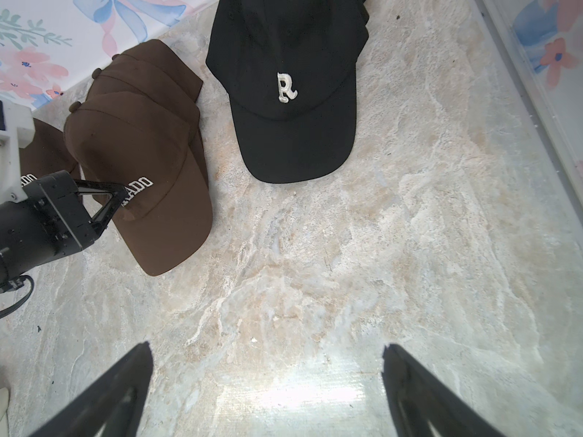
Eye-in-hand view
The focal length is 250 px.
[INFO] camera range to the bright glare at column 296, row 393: 12.5 in
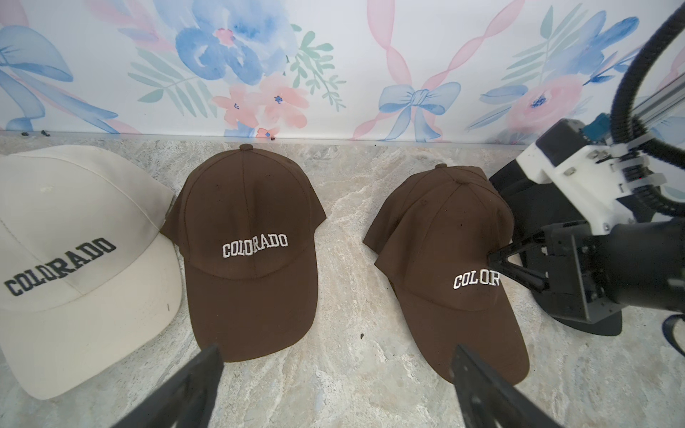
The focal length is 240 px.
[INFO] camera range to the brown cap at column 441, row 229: 11.3 in
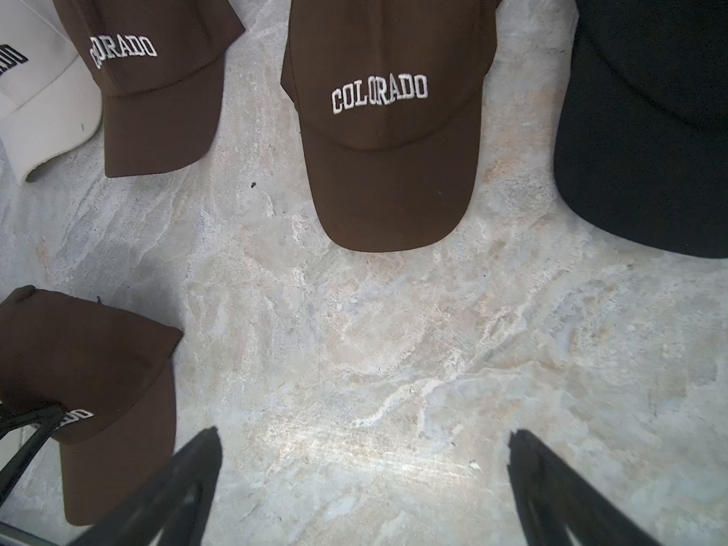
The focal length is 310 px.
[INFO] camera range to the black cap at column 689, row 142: 8.2 in
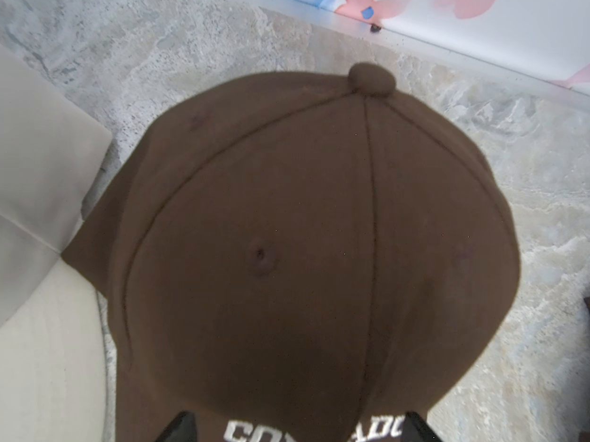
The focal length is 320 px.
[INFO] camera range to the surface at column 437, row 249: 3.4 in
